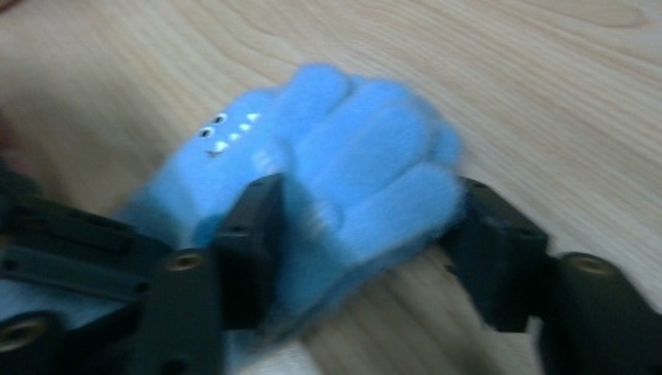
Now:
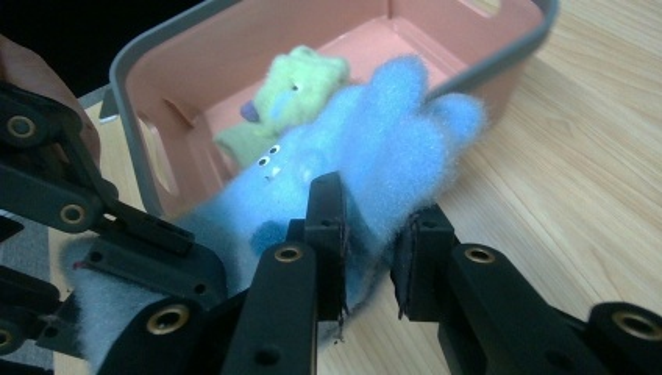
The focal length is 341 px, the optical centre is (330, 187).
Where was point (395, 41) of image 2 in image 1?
out of view
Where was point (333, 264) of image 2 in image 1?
on the gripper
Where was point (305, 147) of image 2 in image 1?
moved
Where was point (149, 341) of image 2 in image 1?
on the gripper
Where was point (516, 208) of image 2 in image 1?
out of view
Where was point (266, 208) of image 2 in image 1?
moved
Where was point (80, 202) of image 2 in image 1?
moved
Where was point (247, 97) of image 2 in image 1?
out of view
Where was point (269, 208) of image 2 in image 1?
moved
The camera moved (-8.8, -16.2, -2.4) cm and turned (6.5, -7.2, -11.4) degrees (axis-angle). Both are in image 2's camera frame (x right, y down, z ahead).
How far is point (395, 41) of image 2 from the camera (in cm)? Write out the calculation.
Match in image 1: out of view, so can't triangulate
Depth ≈ 32.8 cm
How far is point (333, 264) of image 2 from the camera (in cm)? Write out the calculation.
Match in image 1: it moves with the camera, so can't triangulate
Depth ≈ 7.4 cm
